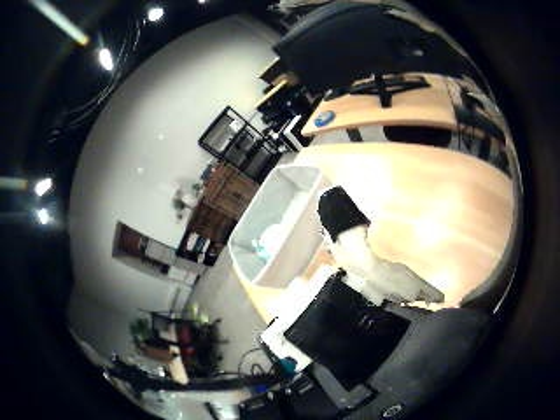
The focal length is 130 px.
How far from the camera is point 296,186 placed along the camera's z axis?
52.0 centimetres

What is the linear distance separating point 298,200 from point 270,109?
100.10 inches

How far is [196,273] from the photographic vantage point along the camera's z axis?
2.417m

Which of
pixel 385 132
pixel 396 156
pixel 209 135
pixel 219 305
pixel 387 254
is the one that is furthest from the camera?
pixel 209 135

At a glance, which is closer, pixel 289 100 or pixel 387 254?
pixel 387 254

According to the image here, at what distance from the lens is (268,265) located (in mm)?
275

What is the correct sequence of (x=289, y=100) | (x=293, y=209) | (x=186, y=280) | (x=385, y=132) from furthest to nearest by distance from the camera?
(x=186, y=280) → (x=289, y=100) → (x=385, y=132) → (x=293, y=209)

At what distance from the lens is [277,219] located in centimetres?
53.4

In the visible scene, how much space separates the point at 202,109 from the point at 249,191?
184.1 cm

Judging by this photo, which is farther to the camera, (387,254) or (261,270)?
(261,270)

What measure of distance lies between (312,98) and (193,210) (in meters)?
3.095

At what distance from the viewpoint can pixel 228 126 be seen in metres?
2.264

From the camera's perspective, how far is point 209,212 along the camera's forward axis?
2.152 m

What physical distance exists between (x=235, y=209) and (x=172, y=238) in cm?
139.9

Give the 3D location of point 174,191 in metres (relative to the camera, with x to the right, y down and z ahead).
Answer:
(-1.860, -0.265, 1.929)

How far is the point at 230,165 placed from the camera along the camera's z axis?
208.1 cm

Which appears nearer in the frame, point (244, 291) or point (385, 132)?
point (385, 132)

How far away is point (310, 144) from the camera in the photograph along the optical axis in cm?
209.2

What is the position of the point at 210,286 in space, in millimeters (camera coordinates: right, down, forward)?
(-1322, 1533, 2116)

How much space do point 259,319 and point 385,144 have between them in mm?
1756

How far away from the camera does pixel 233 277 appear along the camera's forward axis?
5.897ft

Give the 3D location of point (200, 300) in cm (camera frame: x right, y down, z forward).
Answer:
(-168.7, 199.7, 215.4)

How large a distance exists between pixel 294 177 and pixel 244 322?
5.830 feet
